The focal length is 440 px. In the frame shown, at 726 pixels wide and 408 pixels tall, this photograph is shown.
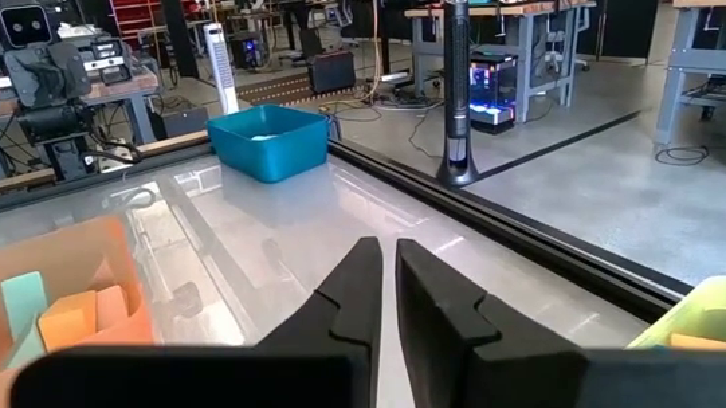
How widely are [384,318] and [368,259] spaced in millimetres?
260

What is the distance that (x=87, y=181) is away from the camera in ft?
2.136

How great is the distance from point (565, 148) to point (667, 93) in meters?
0.643

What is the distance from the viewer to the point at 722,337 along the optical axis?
253 millimetres

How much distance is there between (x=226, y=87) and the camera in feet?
11.761

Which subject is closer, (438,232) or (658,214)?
(438,232)

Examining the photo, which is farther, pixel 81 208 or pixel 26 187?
pixel 26 187

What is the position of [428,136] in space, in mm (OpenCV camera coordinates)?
(460, -482, 3127)

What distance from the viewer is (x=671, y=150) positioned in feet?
8.533

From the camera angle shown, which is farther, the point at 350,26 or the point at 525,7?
the point at 350,26

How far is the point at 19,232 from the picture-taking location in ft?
1.763

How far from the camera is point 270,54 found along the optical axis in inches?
178.69

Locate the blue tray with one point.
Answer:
[270,141]

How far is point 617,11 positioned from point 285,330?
16.595 feet

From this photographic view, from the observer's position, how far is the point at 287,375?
0.035 meters

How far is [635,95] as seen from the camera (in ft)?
11.733

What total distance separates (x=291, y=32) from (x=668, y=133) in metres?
3.386

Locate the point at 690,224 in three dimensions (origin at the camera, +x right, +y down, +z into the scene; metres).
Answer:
(1.374, 0.086, 1.905)
